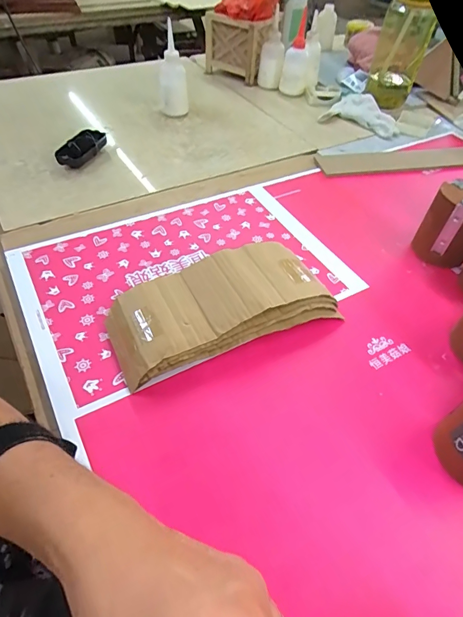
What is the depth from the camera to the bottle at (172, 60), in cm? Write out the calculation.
Opposite edges: (168, 16), (176, 117)
True span across the view ≈ 21.2 cm
Span in the image = √((176 − 168)² + (117 − 16)²) = 101 px
Focal length ≈ 390 px
Distance from the camera = focal length × true span ÷ span in the image = 390 × 21.2 ÷ 101 = 81.9 cm
